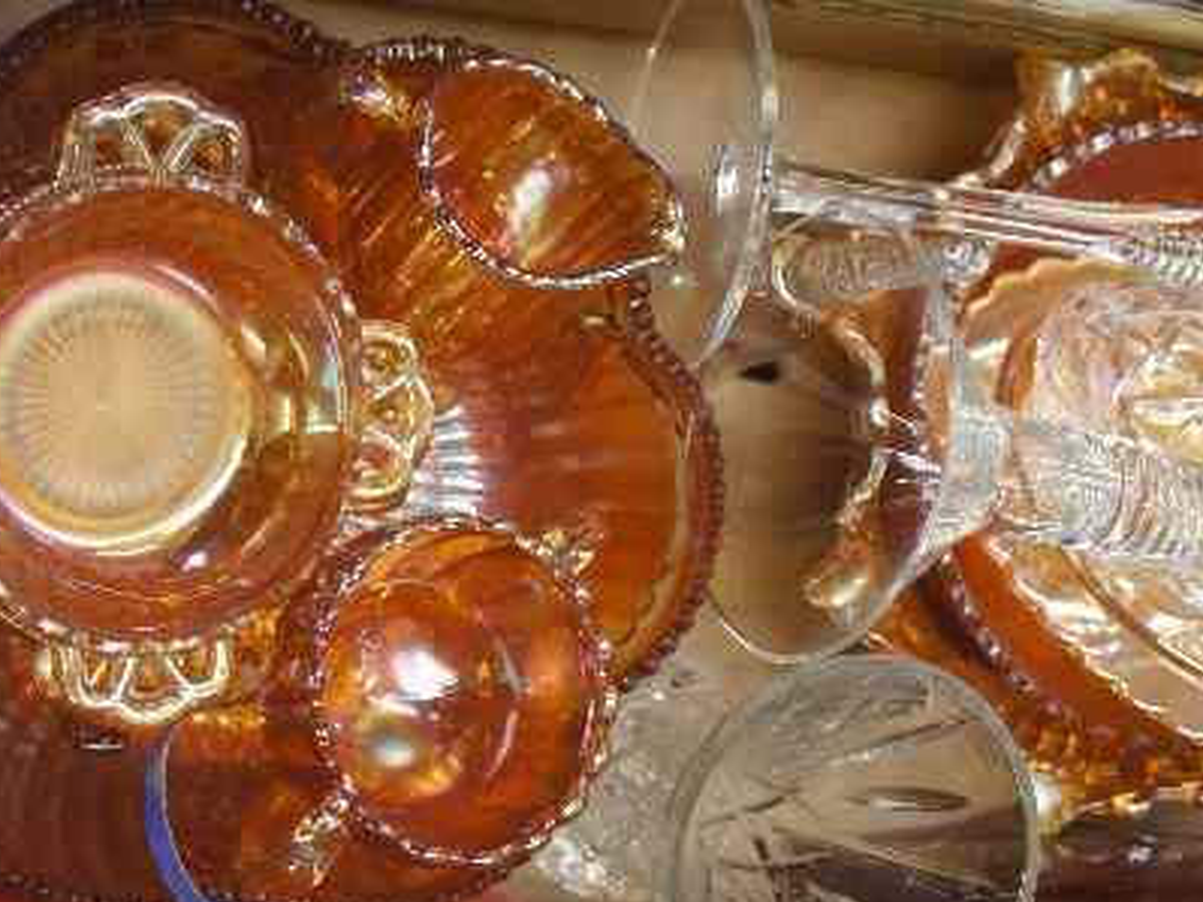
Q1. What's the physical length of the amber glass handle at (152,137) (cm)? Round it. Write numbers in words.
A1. four centimetres

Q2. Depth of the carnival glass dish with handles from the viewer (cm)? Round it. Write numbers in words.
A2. seventy-six centimetres

